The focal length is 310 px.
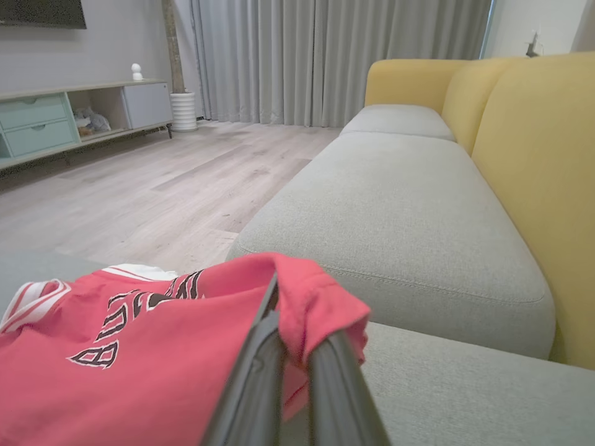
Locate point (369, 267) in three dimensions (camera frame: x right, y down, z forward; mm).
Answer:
(117, 74, 494)

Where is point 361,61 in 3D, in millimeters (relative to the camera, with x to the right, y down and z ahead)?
(636, -1616, 3185)

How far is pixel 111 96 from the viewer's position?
2372 mm

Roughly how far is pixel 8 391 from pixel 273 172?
1.90 metres

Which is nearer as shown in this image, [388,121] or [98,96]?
[388,121]

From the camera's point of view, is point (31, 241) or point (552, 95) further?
point (31, 241)

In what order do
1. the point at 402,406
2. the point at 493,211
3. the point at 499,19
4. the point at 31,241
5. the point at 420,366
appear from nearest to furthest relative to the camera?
1. the point at 402,406
2. the point at 420,366
3. the point at 493,211
4. the point at 31,241
5. the point at 499,19

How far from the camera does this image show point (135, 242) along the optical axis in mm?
1227

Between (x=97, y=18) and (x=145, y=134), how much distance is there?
3.234 ft

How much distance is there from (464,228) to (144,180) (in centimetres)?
183.2

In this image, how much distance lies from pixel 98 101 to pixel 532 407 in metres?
3.02

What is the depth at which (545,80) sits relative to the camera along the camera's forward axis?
77.0 cm

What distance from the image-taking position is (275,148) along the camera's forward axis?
8.692 ft

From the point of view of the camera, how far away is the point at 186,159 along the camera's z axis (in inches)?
90.67

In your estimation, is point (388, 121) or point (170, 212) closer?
point (170, 212)

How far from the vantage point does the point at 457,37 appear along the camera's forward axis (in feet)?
9.44

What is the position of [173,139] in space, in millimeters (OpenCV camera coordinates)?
(-1168, -786, 2913)

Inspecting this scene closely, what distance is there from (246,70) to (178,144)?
4.549ft

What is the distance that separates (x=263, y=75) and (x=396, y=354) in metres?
3.70

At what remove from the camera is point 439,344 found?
1.064 ft

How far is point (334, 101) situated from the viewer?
3.41 meters

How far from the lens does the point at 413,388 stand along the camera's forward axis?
0.846 feet

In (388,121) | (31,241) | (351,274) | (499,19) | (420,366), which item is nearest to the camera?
(420,366)
